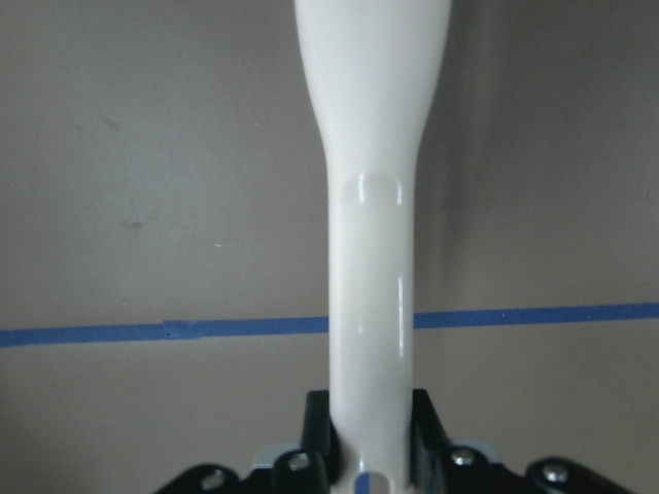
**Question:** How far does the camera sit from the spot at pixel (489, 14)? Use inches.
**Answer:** Approximately 7.4 in.

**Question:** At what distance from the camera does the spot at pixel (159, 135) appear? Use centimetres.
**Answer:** Approximately 19.9 cm.

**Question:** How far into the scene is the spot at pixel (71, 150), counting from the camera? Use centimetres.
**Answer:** Approximately 20.0 cm.

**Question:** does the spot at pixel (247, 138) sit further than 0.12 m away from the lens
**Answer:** Yes.

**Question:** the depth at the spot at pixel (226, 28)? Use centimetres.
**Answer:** Approximately 18.4 cm.

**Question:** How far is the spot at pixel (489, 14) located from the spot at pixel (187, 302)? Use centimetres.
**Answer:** Approximately 18.4 cm.

